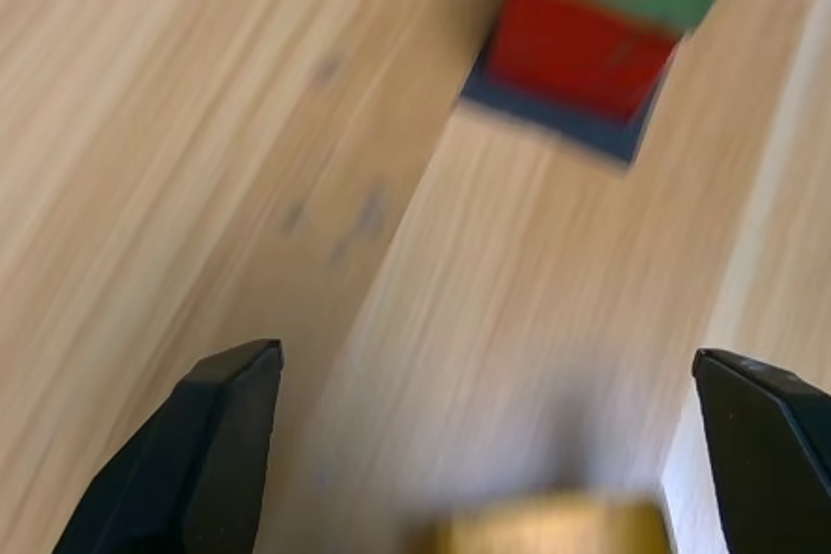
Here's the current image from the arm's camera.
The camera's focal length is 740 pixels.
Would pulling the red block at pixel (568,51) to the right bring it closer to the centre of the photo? No.
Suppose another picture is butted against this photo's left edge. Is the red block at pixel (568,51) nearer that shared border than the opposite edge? No.
